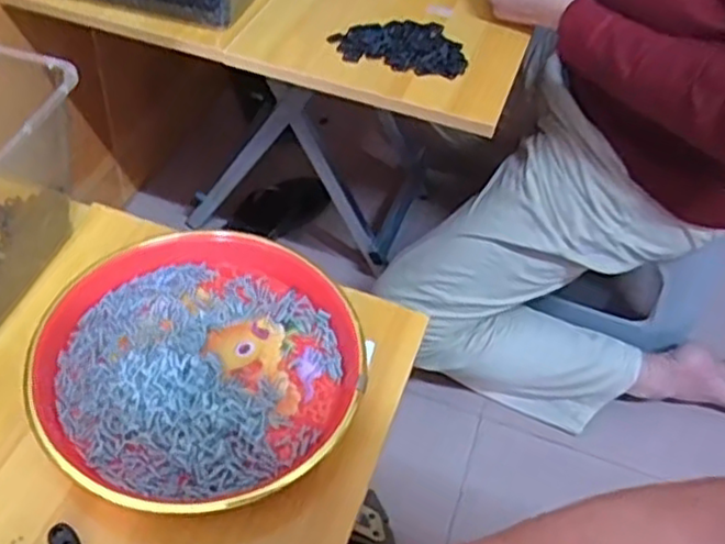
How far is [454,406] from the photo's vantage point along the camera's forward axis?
1051 millimetres

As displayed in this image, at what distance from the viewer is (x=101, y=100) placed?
1.002 meters

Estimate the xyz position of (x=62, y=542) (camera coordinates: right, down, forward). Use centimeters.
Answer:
(-17.3, 15.6, 42.8)

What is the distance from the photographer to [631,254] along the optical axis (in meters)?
0.871

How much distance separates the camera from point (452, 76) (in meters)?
0.752

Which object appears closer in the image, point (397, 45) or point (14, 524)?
point (14, 524)

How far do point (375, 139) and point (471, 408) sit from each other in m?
0.507

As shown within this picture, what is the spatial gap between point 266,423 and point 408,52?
439mm

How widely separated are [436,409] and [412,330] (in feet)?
1.640

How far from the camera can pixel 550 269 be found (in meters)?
0.893

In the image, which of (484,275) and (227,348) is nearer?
(227,348)

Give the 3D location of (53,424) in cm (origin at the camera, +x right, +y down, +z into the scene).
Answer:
(-19.7, 9.7, 47.0)

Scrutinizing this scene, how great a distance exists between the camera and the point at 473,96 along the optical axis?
2.448 ft

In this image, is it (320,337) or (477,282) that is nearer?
(320,337)

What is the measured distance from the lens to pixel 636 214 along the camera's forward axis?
33.07 inches

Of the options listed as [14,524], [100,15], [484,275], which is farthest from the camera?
[484,275]

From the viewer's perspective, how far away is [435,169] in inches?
51.35

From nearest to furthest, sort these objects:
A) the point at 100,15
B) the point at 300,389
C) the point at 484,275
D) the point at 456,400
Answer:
the point at 300,389, the point at 100,15, the point at 484,275, the point at 456,400

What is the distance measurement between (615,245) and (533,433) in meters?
0.309

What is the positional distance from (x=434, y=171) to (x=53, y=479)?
0.958 metres

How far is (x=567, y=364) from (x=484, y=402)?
13.5 centimetres

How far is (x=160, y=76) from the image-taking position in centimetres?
122.9

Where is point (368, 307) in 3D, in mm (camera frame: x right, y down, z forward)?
(4, 26, 566)
